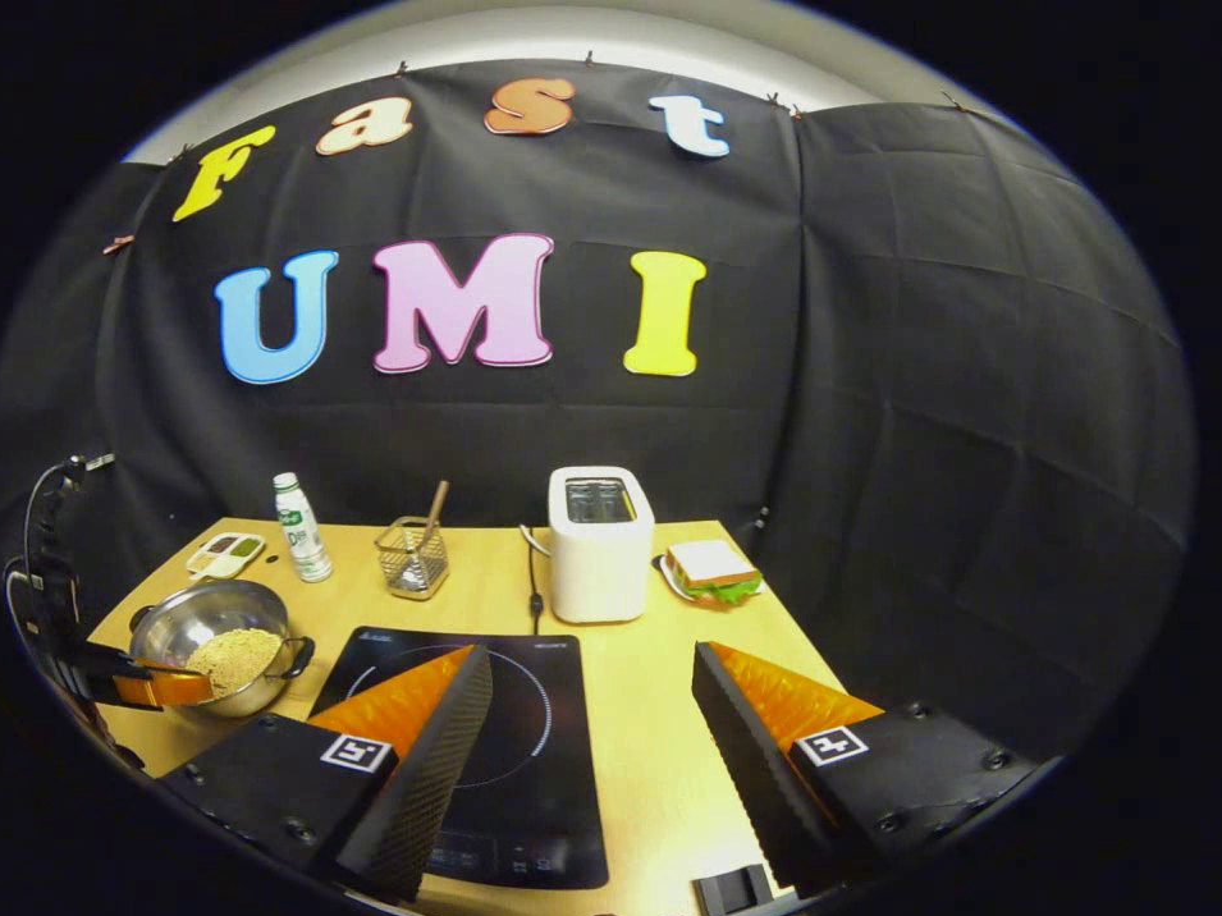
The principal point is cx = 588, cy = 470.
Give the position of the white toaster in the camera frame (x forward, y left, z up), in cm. [48.4, -0.2, -7.6]
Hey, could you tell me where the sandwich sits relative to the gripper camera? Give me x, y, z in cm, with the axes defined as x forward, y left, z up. [55.1, -18.0, -16.9]
